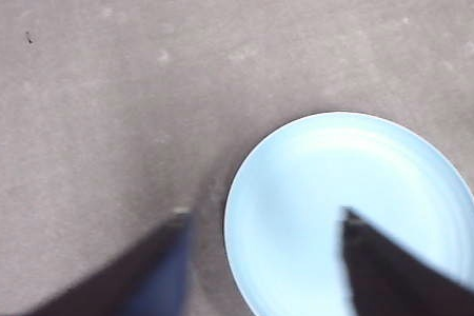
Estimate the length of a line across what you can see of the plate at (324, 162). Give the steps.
Physical span: about 20.0 cm
Edges: (247, 303), (448, 162)
Span in pixels = sqrt((448 - 247)^2 + (303 - 162)^2) = 246 px
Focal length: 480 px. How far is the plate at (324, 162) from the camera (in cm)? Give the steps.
Depth = focal length * physical span / span in pixels = 480 * 20.0 / 246 = 39.0 cm
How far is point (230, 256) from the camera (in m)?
0.353
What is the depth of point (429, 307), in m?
0.080
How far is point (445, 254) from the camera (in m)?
0.380
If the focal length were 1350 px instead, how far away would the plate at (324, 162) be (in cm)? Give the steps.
Depth = focal length * physical span / span in pixels = 1350 * 20.0 / 246 = 109.8 cm
